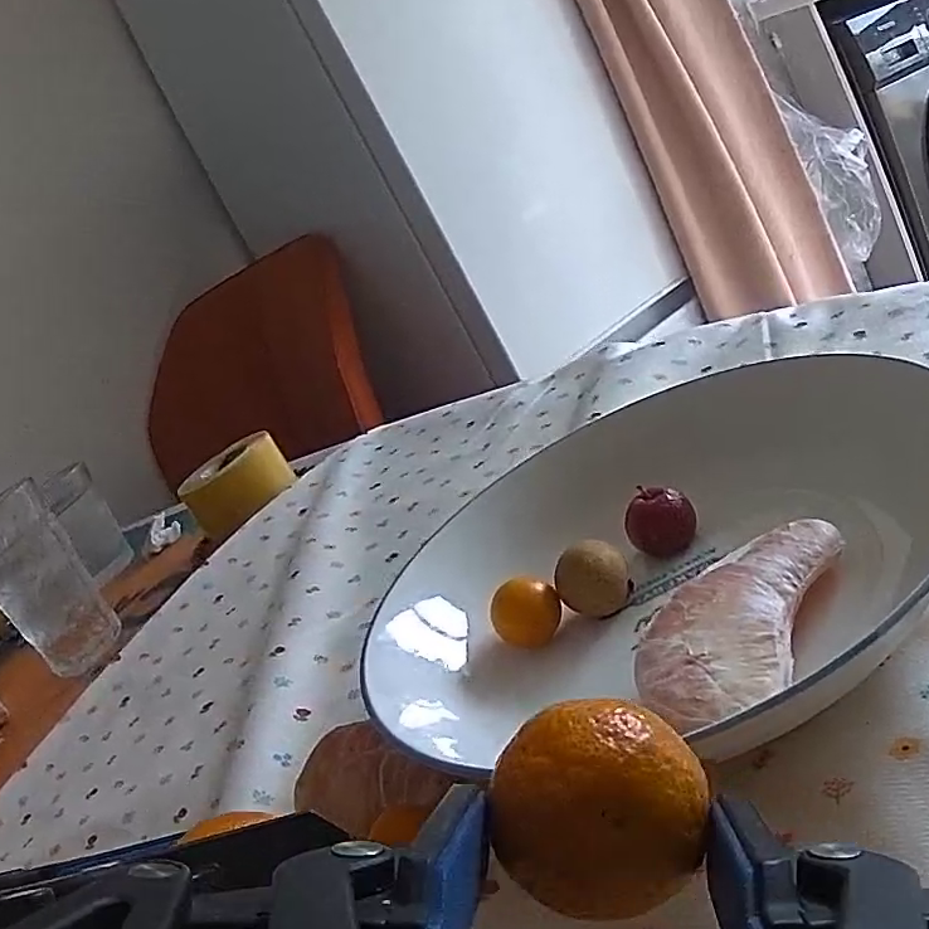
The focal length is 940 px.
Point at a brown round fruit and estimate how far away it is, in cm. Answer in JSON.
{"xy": [592, 578], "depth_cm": 30.3}
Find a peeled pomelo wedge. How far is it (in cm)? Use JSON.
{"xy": [734, 624], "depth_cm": 24.5}
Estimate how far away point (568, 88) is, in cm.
107.7
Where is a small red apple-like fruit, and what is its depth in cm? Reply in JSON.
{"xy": [658, 521], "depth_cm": 31.9}
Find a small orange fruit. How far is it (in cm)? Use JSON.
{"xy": [526, 612], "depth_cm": 30.6}
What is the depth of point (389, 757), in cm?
27.2
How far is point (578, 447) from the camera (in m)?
0.36
